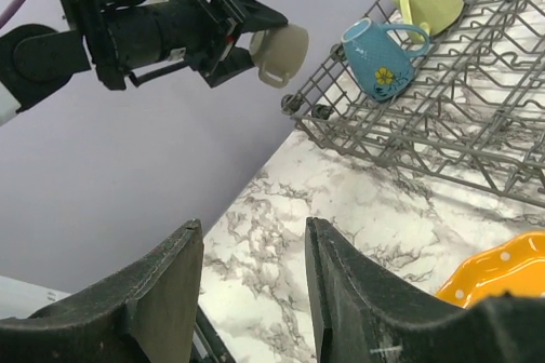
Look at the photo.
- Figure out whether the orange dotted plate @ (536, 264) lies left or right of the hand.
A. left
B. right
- B.
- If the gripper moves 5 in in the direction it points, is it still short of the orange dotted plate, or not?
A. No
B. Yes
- A.
